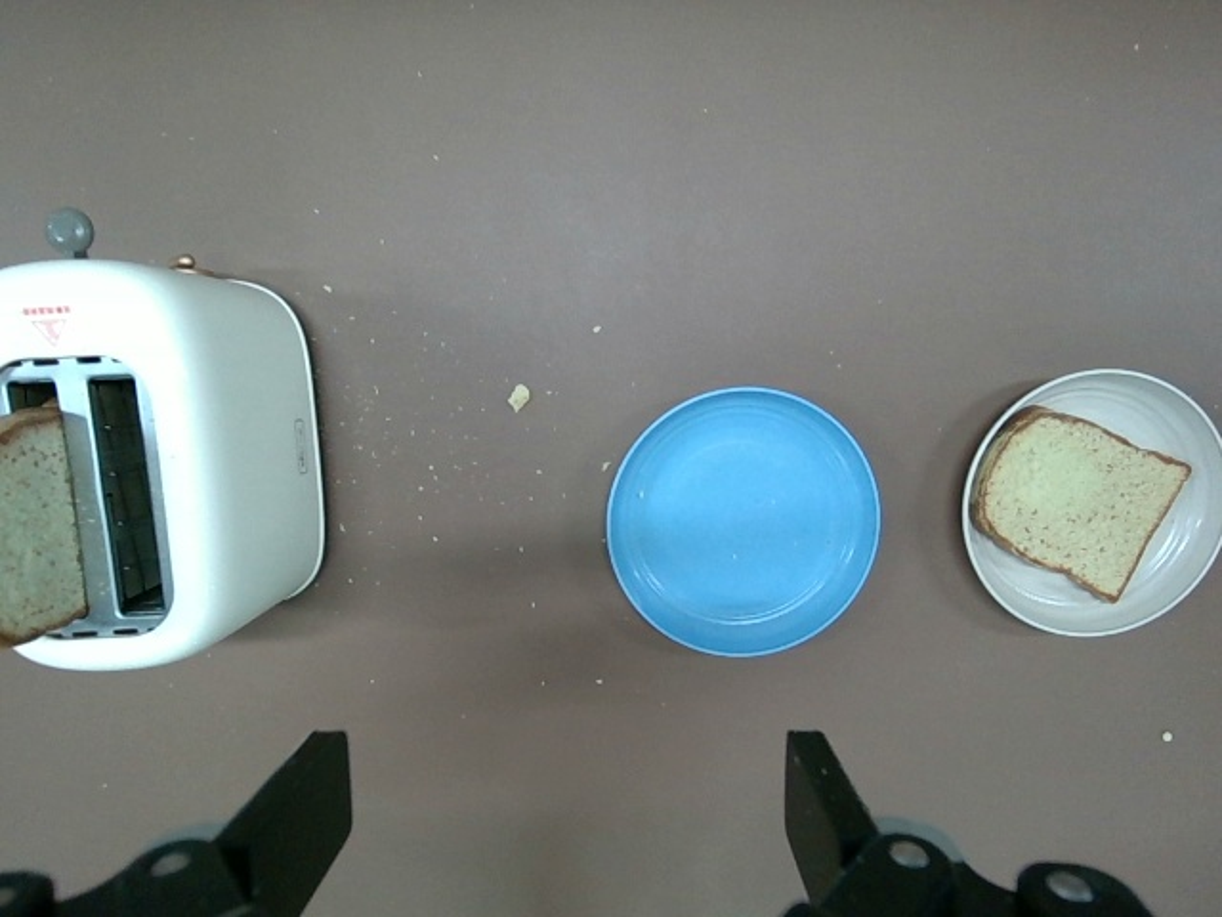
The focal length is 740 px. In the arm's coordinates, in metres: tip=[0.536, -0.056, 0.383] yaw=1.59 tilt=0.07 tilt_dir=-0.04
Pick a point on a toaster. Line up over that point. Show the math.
Toaster: pixel (176, 367)
Where the gripper would land: (605, 469)
Error right in the image: about -0.218 m
Error up in the image: about 0.083 m
Image right, in the arm's axes = (cos(yaw), sin(yaw)) = (cos(1.59), sin(1.59)) = (-0.019, 1.000)
Image up, in the arm's axes = (-sin(yaw), cos(yaw)) = (-1.000, -0.019)
Move = error right * image right + error up * image up = -0.218 * (-0.019, 1.000) + 0.083 * (-1.000, -0.019) = (-0.079, -0.220) m
New position = tip + move = (0.536, -0.056) + (-0.079, -0.220) = (0.457, -0.276) m
Length of the move = sqrt((-0.079)^2 + (-0.220)^2) = 0.234 m
Lined up already (within 0.02 m)? 0.234 >= 0.02, so no
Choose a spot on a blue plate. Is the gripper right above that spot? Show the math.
Blue plate: pixel (745, 516)
Where the gripper would land: (605, 469)
Error right in the image: about 0.102 m
Error up in the image: about -0.037 m
Image right, in the arm's axes = (cos(yaw), sin(yaw)) = (cos(1.59), sin(1.59)) = (-0.019, 1.000)
Image up, in the arm's axes = (-sin(yaw), cos(yaw)) = (-1.000, -0.019)
Move = error right * image right + error up * image up = 0.102 * (-0.019, 1.000) + (-0.037) * (-1.000, -0.019) = (0.035, 0.103) m
New position = tip + move = (0.536, -0.056) + (0.035, 0.103) = (0.571, 0.047) m
Length of the move = sqrt(0.035^2 + 0.103^2) = 0.109 m
Lined up (within 0.02 m)? 0.109 >= 0.02, so no
